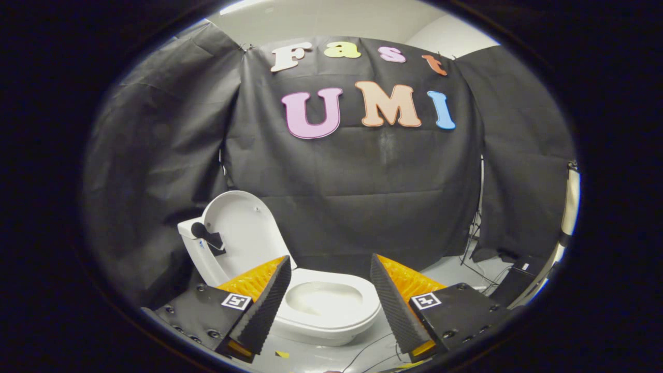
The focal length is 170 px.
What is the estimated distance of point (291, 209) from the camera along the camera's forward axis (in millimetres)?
824

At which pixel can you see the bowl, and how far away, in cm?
(331, 306), 47.4 cm

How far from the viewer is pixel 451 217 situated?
839 millimetres

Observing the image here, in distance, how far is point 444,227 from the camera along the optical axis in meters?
0.85

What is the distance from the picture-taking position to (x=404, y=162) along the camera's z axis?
30.66 inches

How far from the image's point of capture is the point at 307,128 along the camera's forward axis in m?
0.75

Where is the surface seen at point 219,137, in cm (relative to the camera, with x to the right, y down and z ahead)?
(-58.9, -32.7, 66.7)

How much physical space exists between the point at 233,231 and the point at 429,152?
95.5 cm

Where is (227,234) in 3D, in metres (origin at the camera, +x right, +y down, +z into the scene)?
(-0.323, 0.141, 0.420)

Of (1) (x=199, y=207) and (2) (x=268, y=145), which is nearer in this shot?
(1) (x=199, y=207)

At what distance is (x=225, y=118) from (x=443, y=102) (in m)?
1.24

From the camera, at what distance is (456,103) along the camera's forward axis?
725 mm

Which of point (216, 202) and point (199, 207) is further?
point (199, 207)

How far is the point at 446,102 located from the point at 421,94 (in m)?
0.19

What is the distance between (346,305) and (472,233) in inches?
43.84

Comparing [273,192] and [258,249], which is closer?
[258,249]

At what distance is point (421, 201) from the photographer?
0.81 metres

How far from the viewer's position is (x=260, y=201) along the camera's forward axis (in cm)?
57.8
